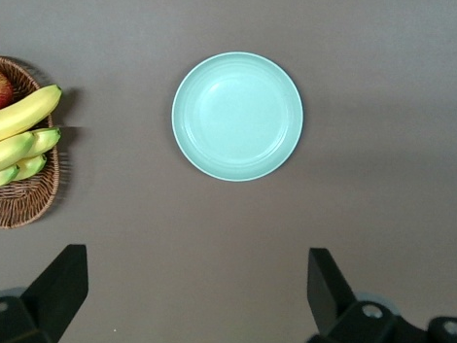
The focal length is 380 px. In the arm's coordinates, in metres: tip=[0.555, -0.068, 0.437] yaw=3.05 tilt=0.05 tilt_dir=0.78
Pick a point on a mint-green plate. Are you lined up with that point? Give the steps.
Mint-green plate: at (236, 112)
Where the gripper would land: (223, 131)
Error right in the image ≈ 0.021 m
Error up in the image ≈ 0.030 m
Image right, in the arm's axes = (cos(yaw), sin(yaw)) = (cos(3.05), sin(3.05)) = (-0.996, 0.091)
Image up, in the arm's axes = (-sin(yaw), cos(yaw)) = (-0.091, -0.996)
Move = error right × image right + error up × image up = 0.021 × (-0.996, 0.091) + 0.030 × (-0.091, -0.996) = (-0.024, -0.028) m
Goal = tip + move = (0.555, -0.068) + (-0.024, -0.028) = (0.531, -0.096) m
Distance to move = √((-0.024)² + (-0.028)²) = 0.037 m
Lined up (within 0.02 m)? 0.037 ≥ 0.02, so no
